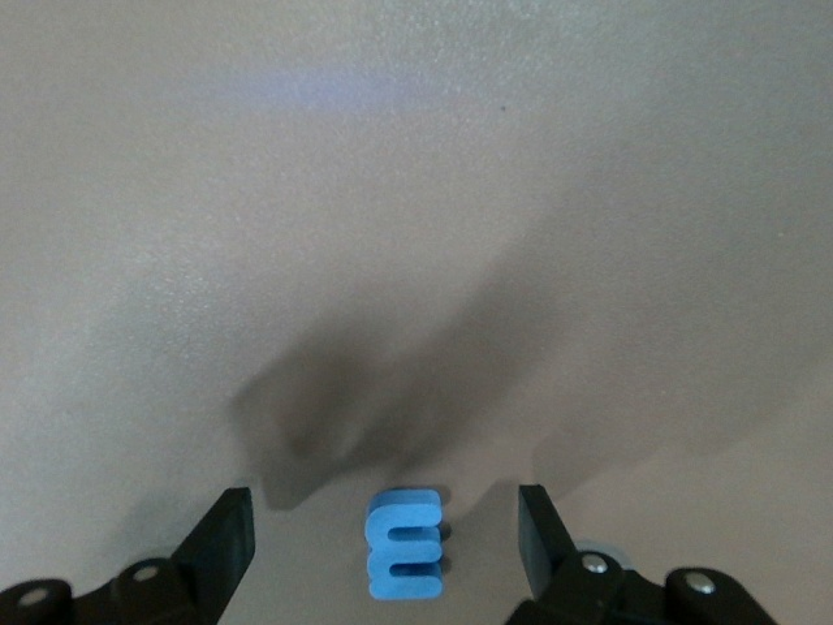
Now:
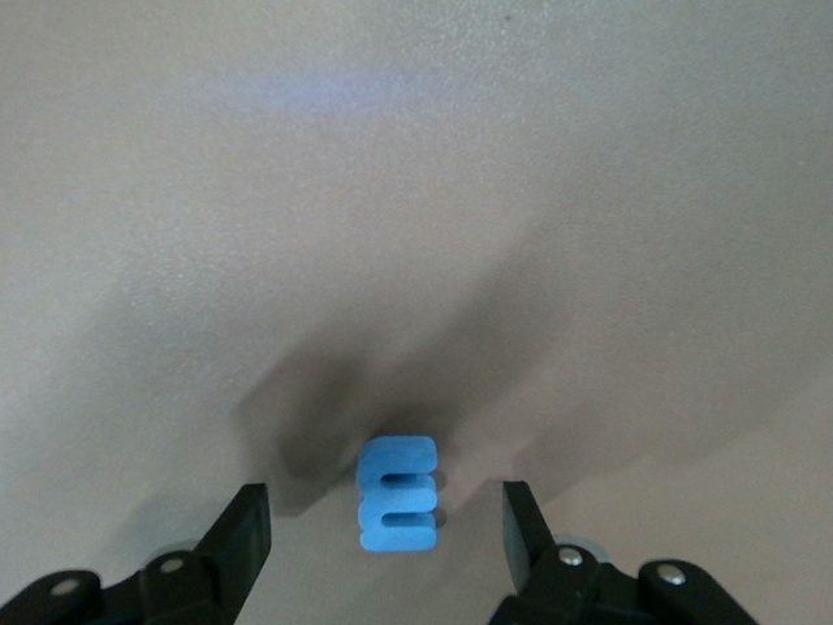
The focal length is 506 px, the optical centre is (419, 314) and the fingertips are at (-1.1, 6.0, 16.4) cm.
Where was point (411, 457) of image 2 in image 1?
[418, 512]
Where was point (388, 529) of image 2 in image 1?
[396, 578]
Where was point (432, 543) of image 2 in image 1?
[440, 589]
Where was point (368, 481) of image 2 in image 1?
[377, 533]
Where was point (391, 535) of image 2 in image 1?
[398, 584]
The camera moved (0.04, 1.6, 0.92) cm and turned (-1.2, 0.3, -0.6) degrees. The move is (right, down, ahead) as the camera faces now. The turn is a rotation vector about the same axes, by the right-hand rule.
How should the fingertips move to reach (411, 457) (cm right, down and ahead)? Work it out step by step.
Match in image 1: (418, 512)
Lens distortion: small
Corrected for the turn = (418, 512) rotated by (1.2, -0.3, 0.6) degrees = (413, 500)
Shift in y = 500 - 457 = 43 px
Pixels from centre = 500 - 314 = 186 px
Depth = (focal length * move down - pixels from centre * move ahead) / shift = (506 * 1.6 - 186 * 0.92) / 43 = (809.6 - 171.12) / 43 = 638.48 / 43 = 14.8 cm
Right of the camera = (x - centre x) * depth / focal length = (411 - 419) * 14.8 / 506 = -0.2 cm
Down from the camera = (y - centre y) * depth / focal length = (457 - 314) * 14.8 / 506 = 4.2 cm
From the fingertips = (right, down, depth) - fingertips = (-0.2, 4.2, 14.8) - (-1.1, 6.0, 16.4) = (0.9, -1.8, -1.6) cm
Would the fingertips close on that exact spot? no
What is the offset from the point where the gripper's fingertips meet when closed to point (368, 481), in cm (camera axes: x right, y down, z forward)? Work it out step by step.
Match in image 1: (377, 533)
Lens distortion: small
Corrected for the turn = (377, 533) rotated by (1.2, -0.3, 0.6) degrees = (372, 520)
Shift in y = 520 - 481 = 39 px
Pixels from centre = 520 - 314 = 206 px
Depth = (focal length * move down - pixels from centre * move ahead) / shift = (506 * 1.6 - 206 * 0.92) / 39 = (809.6 - 189.52) / 39 = 620.08 / 39 = 15.9 cm
Right of the camera = (x - centre x) * depth / focal length = (368 - 419) * 15.9 / 506 = -1.6 cm
Down from the camera = (y - centre y) * depth / focal length = (481 - 314) * 15.9 / 506 = 5.2 cm
From the fingertips = (right, down, depth) - fingertips = (-1.6, 5.2, 15.9) - (-1.1, 6.0, 16.4) = (-0.5, -0.8, -0.5) cm
Would the fingertips close on that exact spot? yes
